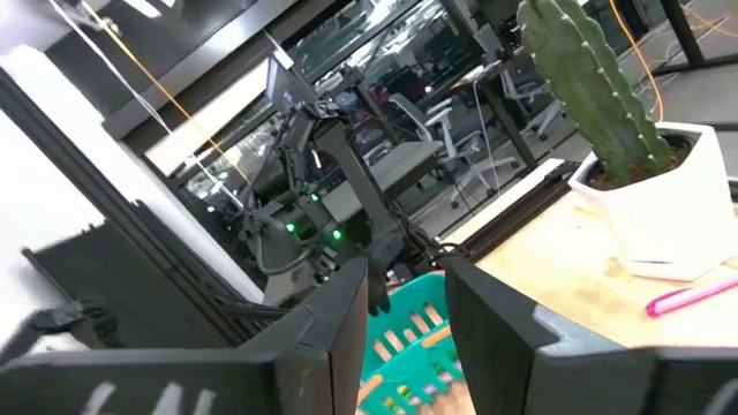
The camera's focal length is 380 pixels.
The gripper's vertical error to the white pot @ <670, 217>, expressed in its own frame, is 0.091 m down.
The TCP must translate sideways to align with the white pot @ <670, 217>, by 0.299 m to the right.
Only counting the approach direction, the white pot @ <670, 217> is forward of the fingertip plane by 0.267 m.
